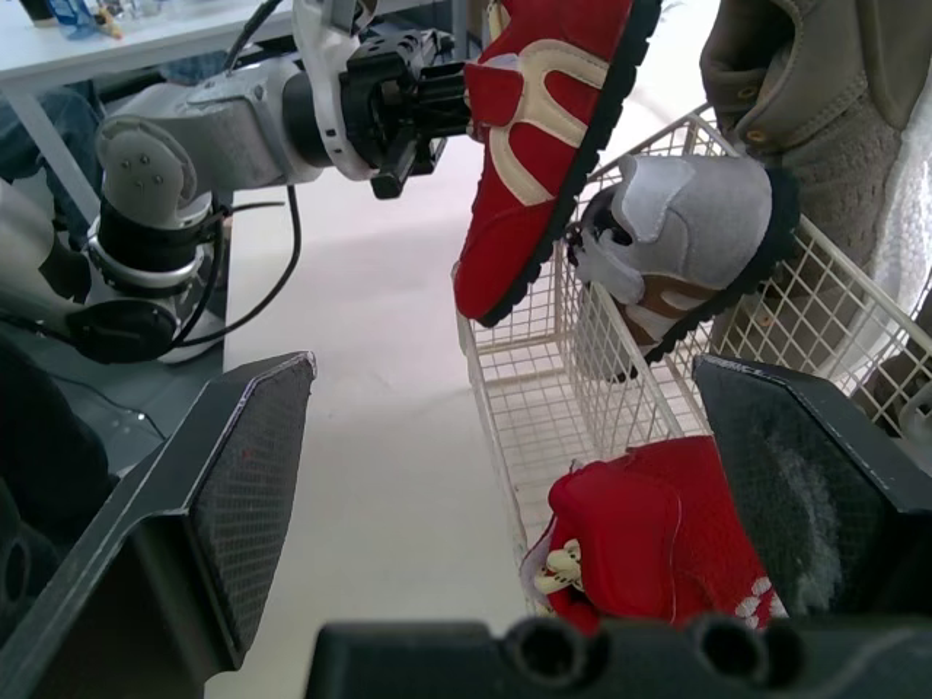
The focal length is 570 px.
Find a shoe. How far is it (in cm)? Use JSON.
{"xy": [548, 86], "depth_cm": 21.0}
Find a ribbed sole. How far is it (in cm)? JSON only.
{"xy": [632, 51], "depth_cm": 19.8}
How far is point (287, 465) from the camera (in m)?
0.087
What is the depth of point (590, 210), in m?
0.256
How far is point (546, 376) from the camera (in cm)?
41.3
